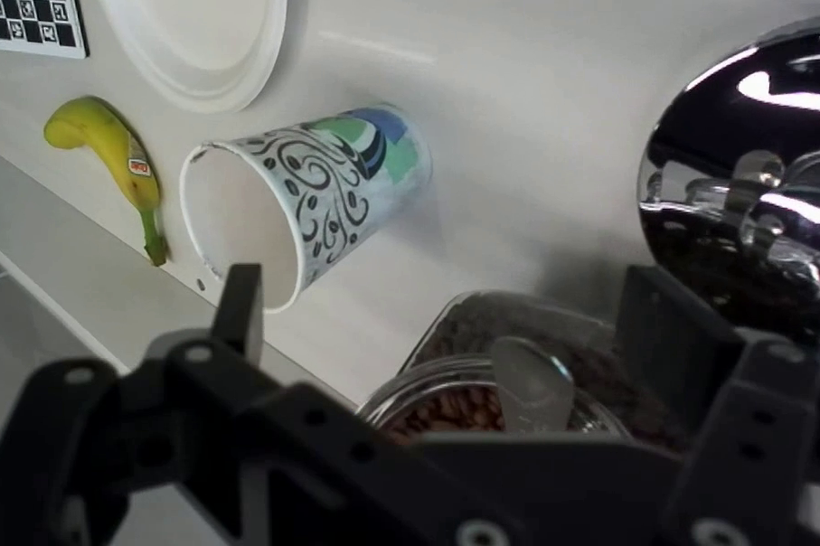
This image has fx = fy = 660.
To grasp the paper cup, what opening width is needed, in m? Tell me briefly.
Close to 0.069 m.

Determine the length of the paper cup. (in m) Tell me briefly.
It measures roughly 0.124 m.

